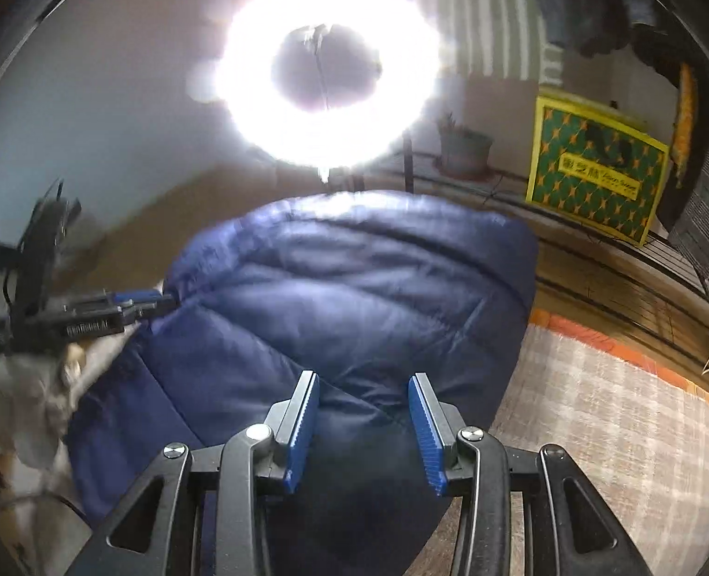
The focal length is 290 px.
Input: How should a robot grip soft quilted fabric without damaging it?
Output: Pinch a fold or edge gently and lift slowly so the fabric doesn't snag or tear.
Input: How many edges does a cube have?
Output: 12 edges
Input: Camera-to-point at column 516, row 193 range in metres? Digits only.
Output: 0.63
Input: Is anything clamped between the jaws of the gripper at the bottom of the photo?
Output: No, its two jaws are open with nothing clamped between them.
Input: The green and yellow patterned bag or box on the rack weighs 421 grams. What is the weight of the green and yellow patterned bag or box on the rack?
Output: 421 grams
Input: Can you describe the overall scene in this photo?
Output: An open gripper faces a quilted navy item spread over a surface with a checked cloth, and a second gripper reaches in from the left. A bright ring light glows at the top. Behind it are a rack, a plant pot and a green and yellow patterned bag or box.
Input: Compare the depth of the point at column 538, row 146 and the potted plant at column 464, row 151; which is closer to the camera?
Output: point at column 538, row 146
